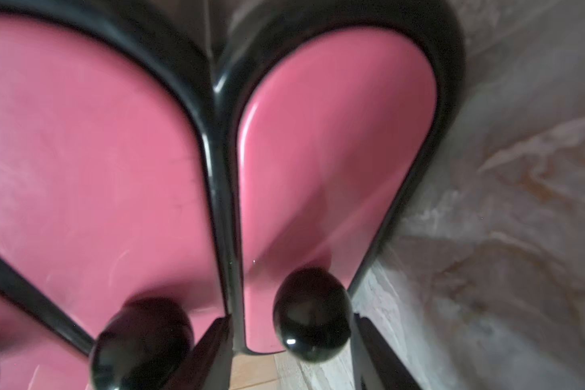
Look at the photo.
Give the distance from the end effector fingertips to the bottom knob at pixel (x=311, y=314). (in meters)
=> 0.012 meters
